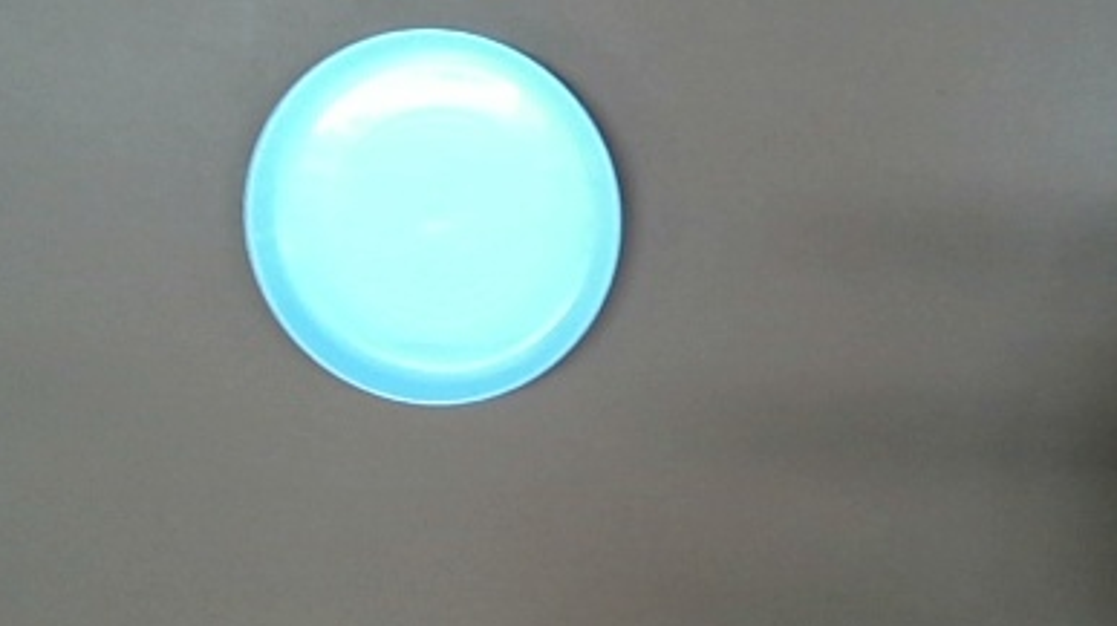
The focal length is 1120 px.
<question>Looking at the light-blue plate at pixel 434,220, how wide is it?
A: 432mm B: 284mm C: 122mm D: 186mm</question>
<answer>D</answer>
